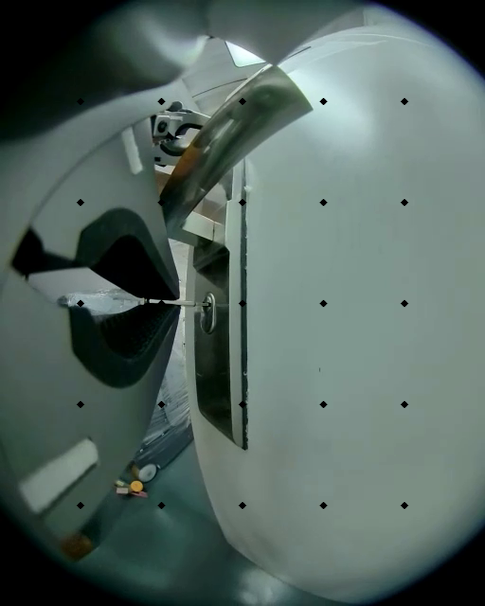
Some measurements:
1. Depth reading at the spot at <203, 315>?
around 5.6 inches
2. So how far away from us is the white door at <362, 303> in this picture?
around 2.2 inches
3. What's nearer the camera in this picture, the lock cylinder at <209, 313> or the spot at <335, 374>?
the spot at <335, 374>
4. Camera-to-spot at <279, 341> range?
around 3.5 inches
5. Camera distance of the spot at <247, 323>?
around 4.3 inches
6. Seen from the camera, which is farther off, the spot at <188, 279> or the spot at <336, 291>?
the spot at <188, 279>
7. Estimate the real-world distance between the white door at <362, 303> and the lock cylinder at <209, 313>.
around 4.6 inches
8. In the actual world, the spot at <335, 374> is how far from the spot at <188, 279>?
around 6.7 inches
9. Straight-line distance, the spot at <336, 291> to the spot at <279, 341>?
around 1.8 inches
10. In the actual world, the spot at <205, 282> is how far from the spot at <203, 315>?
around 1.3 inches
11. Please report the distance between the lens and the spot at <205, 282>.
around 5.5 inches
